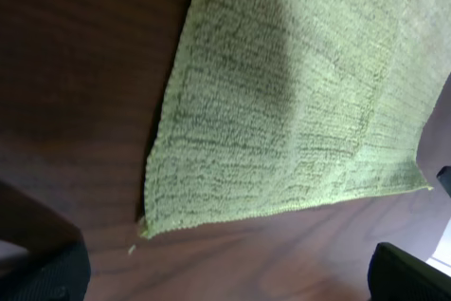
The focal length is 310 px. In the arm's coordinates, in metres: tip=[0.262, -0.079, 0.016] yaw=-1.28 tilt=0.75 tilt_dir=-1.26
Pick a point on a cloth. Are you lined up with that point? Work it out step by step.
Cloth: pixel (315, 58)
Going straight down, the gripper lands at: (166, 212)
Offset right in the picture ~ 0.087 m
Offset up in the picture ~ 0.048 m
Picture right, in the arm's axes = (cos(yaw), sin(yaw)) = (cos(-1.28), sin(-1.28)) = (0.287, -0.958)
Picture up, in the arm's axes = (-sin(yaw), cos(yaw)) = (0.958, 0.287)
Move = offset right * picture right + offset up * picture up = 0.087 * (0.287, -0.958) + 0.048 * (0.958, 0.287) = (0.071, -0.070) m
New position = tip + move = (0.262, -0.079) + (0.071, -0.070) = (0.333, -0.149) m
Length of the move = sqrt(0.071**2 + (-0.070)**2) = 0.100 m
Lined up (within 0.02 m)? 0.100 >= 0.02, so no
